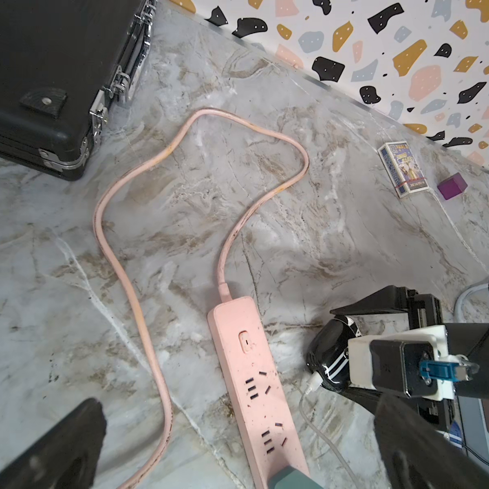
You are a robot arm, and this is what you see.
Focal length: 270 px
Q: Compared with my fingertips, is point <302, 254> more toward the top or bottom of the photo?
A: top
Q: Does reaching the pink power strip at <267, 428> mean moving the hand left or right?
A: right
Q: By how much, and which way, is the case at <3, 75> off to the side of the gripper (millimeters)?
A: 173 millimeters to the left
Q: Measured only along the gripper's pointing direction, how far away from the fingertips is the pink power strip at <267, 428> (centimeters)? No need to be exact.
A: 8 centimeters
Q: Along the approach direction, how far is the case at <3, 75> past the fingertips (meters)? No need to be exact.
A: 0.17 meters
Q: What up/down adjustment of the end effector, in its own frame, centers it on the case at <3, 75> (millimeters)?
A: 107 millimeters up
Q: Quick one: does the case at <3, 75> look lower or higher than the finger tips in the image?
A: higher
